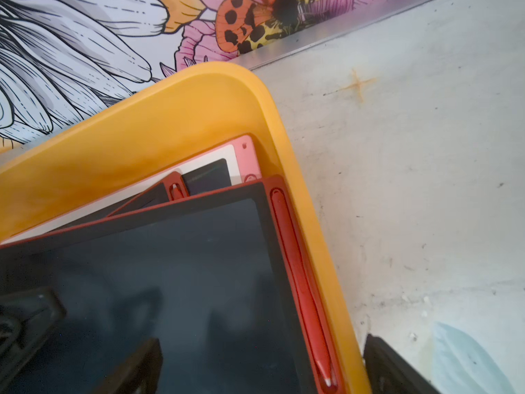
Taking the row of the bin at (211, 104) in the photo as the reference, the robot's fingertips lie below it.
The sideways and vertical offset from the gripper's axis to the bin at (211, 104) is 39 mm left and 80 mm up.
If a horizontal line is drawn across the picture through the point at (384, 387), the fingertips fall above it.
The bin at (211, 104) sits 170 mm from the camera.
